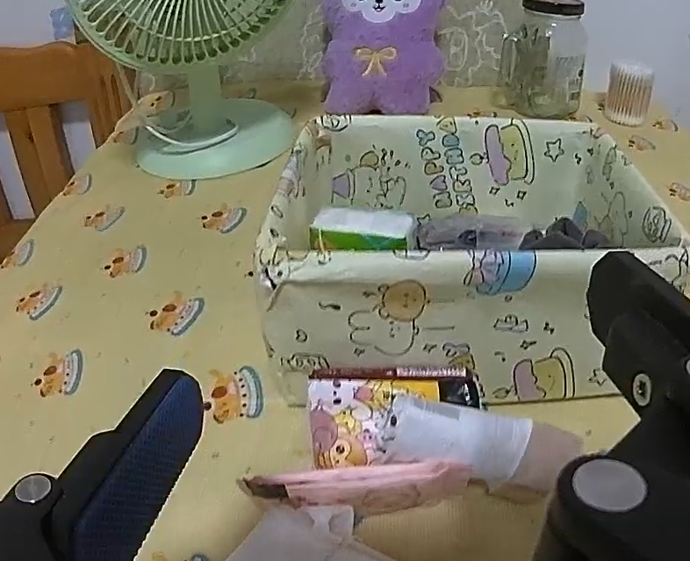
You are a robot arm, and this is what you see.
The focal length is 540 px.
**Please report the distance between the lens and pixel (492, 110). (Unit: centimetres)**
59.9 cm

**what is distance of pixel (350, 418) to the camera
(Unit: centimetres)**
22.9 cm

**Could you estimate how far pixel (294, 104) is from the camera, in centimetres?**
61.9 cm

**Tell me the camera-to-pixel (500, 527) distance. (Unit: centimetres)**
21.7 cm

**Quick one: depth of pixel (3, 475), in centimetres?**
24.1 cm

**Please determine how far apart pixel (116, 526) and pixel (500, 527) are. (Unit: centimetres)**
18.6 cm

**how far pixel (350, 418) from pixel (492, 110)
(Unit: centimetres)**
48.3 cm

